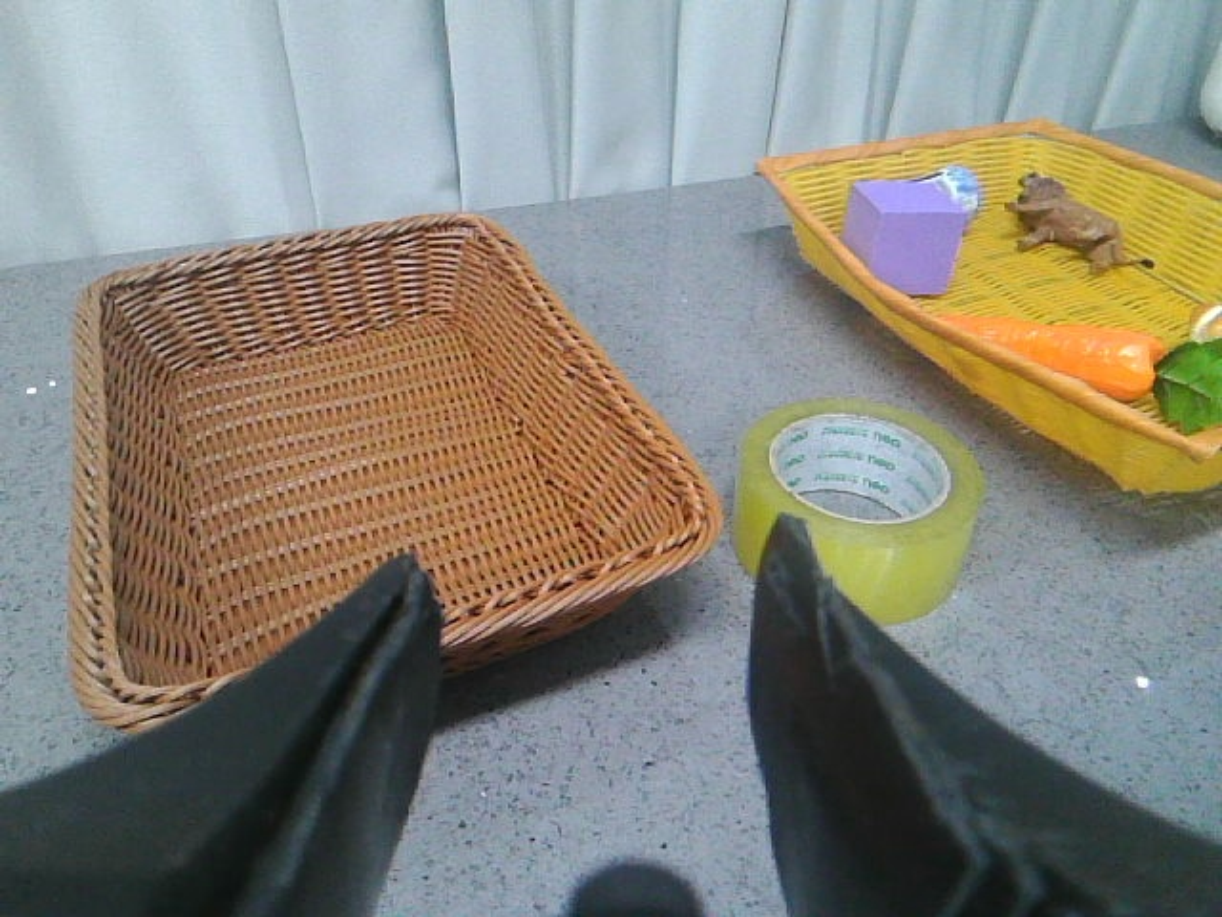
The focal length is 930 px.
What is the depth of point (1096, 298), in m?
0.650
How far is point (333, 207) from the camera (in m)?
0.738
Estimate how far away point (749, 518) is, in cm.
42.9
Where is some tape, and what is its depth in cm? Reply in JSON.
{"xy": [884, 488], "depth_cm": 47.9}
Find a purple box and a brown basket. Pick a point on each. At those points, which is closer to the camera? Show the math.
Purple box: at (905, 228), depth ≈ 61.1 cm
Brown basket: at (308, 409), depth ≈ 52.8 cm
Depths: 52.8 < 61.1
Closer to the camera: brown basket
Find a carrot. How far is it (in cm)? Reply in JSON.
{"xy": [1114, 362], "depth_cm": 51.2}
